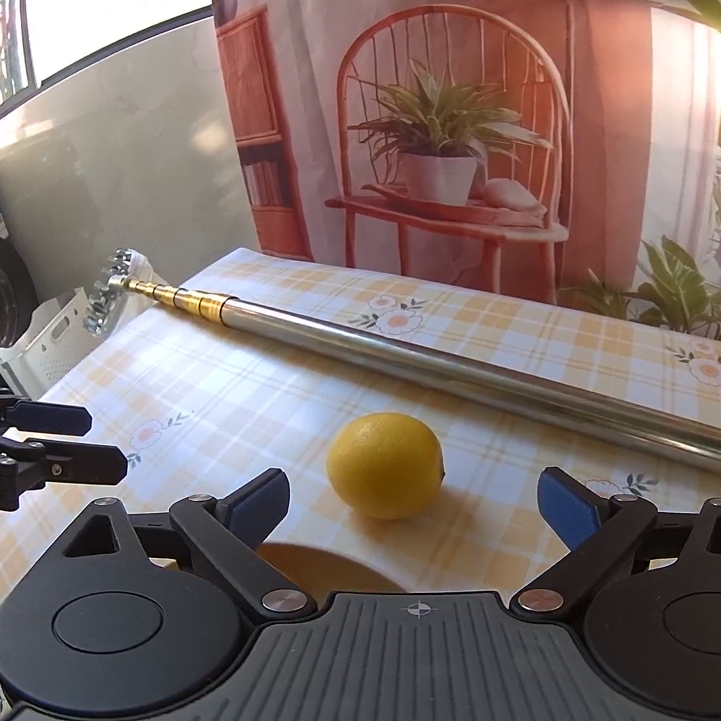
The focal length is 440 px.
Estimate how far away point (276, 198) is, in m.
0.866
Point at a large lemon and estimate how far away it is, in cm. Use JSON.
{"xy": [383, 459], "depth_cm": 20.3}
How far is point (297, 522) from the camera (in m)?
0.230
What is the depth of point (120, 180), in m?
0.974
